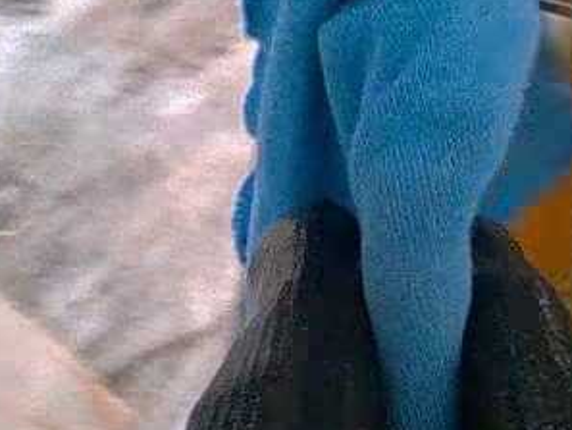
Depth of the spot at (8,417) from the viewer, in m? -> 0.847 metres
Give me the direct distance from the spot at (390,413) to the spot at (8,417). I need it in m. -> 0.865 metres
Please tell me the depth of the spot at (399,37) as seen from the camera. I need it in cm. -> 7.3 centimetres
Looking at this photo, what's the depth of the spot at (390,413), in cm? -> 6.4 centimetres
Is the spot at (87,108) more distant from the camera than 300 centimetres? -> no
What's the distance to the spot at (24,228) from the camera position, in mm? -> 1002 millimetres
